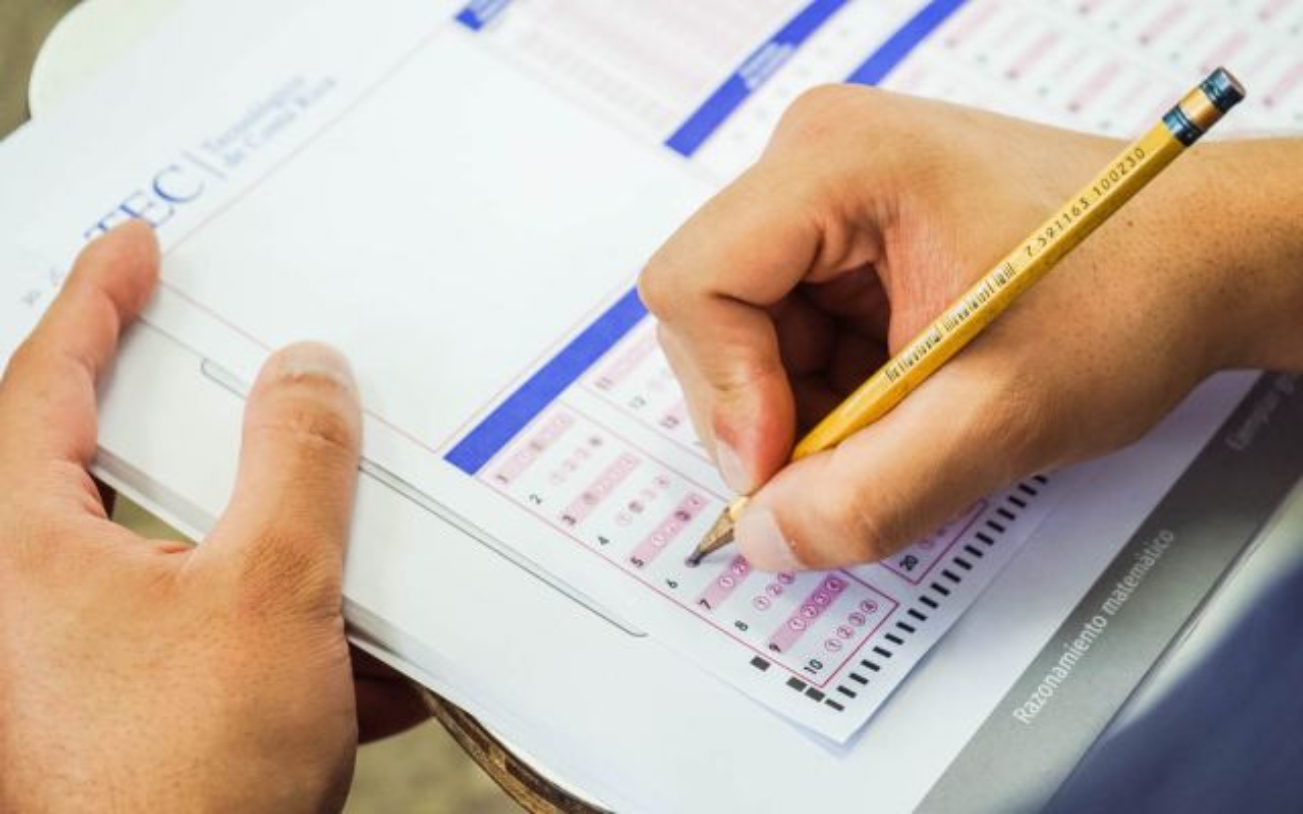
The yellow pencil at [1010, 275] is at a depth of 17.5 inches.
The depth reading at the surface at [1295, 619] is 19.3 inches.
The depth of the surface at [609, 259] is 20.9 inches.
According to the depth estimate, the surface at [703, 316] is 18.7 inches from the camera.
